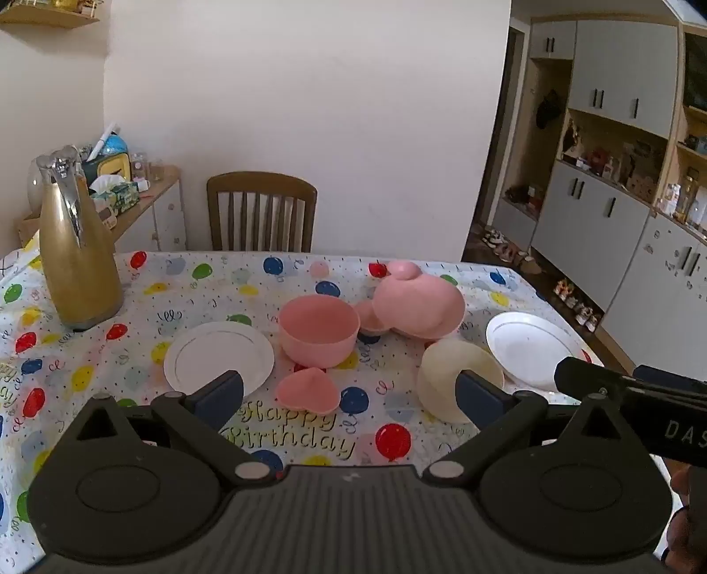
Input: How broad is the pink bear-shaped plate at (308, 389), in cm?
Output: Approximately 8cm.
